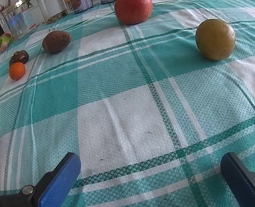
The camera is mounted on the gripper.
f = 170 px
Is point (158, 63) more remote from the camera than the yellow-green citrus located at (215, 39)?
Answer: Yes
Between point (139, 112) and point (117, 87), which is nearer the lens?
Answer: Point (139, 112)
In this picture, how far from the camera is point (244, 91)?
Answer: Around 133 millimeters
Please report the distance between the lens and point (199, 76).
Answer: Around 159 millimeters
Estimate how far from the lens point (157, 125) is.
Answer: Around 134 millimeters
